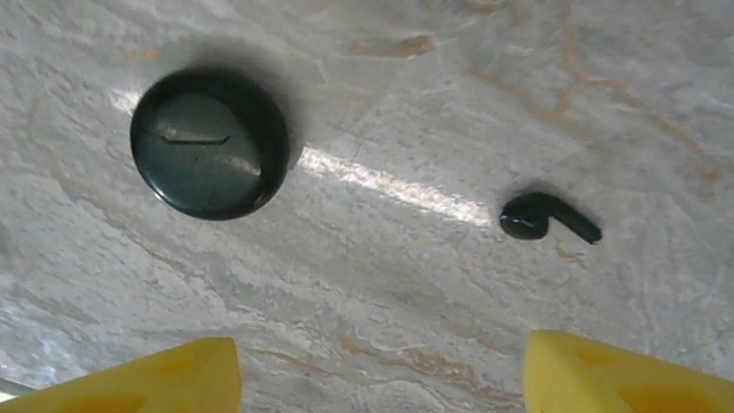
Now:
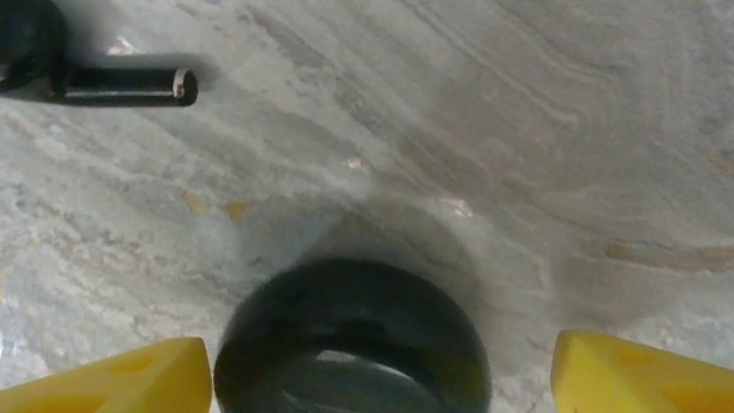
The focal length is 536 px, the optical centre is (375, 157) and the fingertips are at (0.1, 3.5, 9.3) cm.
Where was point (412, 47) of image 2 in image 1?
out of view
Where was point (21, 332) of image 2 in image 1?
[45, 163]
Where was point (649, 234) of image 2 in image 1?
[371, 35]
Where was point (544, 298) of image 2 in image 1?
[328, 89]
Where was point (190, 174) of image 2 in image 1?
[122, 35]
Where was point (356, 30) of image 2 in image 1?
out of view
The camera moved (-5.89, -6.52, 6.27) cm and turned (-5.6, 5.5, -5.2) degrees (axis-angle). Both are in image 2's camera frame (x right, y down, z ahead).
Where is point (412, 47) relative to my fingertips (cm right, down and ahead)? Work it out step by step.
Match in image 1: out of view, so can't triangulate
Estimated depth: about 7.8 cm
Right of the camera = (x - centre x) * depth / focal length = (412 - 375) * 7.8 / 536 = 0.5 cm
Down from the camera = (y - centre y) * depth / focal length = (47 - 157) * 7.8 / 536 = -1.6 cm
Offset = (right, down, depth) - fingertips = (0.5, -1.6, 7.8) - (0.1, 3.5, 9.3) = (0.4, -5.1, -1.5) cm
Between the fingers? no
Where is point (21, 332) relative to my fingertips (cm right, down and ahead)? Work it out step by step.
Match in image 1: (45, 163)
Lens distortion: small
Without the rotation = (45, 163) rotated by (5.6, -5.5, 5.2) degrees = (-30, 74)
Parallax in y = 74 - 332 = -258 px
Pixels from centre = 74 - 157 = -83 px
Depth = (focal length * move down - pixels from centre * move ahead) / parallax = (536 * (-6.52) - (-83) * 6.27) / (-258) = (-3494.72 - (-520.41)) / (-258) = -2974.31 / (-258) = 11.5 cm
Right of the camera = (x - centre x) * depth / focal length = (21 - 375) * 11.5 / 536 = -7.6 cm
Down from the camera = (y - centre y) * depth / focal length = (332 - 157) * 11.5 / 536 = 3.8 cm
Offset = (right, down, depth) - fingertips = (-7.6, 3.8, 11.5) - (0.1, 3.5, 9.3) = (-7.7, 0.3, 2.2) cm
Between the fingers? no
